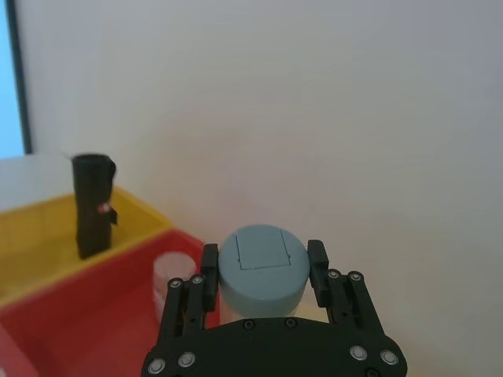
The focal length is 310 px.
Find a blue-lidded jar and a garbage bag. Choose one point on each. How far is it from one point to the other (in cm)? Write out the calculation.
Blue-lidded jar: pixel (259, 272), depth ≈ 15.7 cm
Garbage bag: pixel (92, 204), depth ≈ 41.3 cm
Offset in the image plane ≈ 22.0 cm
Depth offset = 41.3 − 15.7 = 25.6 cm
Distance = √(offset in the image plane² + depth offset²) = √(22.0² + 25.6²) = 33.8 cm
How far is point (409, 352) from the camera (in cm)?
36.7
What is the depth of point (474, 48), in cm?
25.6
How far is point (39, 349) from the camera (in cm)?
32.3
